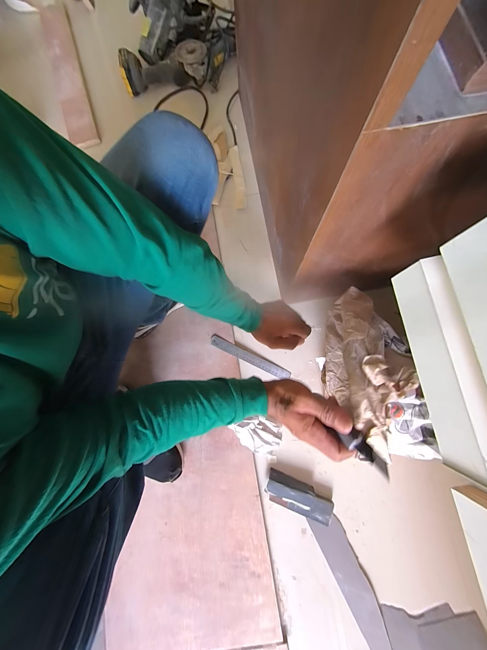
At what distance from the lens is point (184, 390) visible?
344 mm

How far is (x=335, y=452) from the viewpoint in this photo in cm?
29.1

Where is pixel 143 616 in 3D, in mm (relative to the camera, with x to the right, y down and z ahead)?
(-229, 669, 522)

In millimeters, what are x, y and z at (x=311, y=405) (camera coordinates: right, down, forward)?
(91, 108, 306)

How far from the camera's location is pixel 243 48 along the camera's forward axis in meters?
0.581

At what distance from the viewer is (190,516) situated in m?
0.561

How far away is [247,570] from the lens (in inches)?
21.27

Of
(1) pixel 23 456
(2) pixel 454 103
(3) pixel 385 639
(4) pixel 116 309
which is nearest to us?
(2) pixel 454 103

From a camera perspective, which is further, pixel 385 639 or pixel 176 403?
pixel 385 639

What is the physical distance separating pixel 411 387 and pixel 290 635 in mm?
674

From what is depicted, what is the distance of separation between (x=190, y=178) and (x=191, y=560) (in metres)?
0.796

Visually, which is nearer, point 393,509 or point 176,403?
point 176,403

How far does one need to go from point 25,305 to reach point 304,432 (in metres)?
0.340

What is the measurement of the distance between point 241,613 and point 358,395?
0.605 metres

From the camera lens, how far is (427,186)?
249 mm

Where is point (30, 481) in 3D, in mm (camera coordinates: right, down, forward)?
(-182, 133, 195)

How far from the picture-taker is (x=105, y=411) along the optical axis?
0.279 m

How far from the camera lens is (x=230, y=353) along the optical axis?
0.636 metres

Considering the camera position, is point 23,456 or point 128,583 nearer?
point 23,456

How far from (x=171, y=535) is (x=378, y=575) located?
50.2cm

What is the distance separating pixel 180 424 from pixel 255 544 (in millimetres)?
463

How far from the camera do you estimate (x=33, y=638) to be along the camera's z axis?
0.619 ft

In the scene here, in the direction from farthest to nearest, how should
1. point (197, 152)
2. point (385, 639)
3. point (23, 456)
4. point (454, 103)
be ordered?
1. point (385, 639)
2. point (197, 152)
3. point (23, 456)
4. point (454, 103)
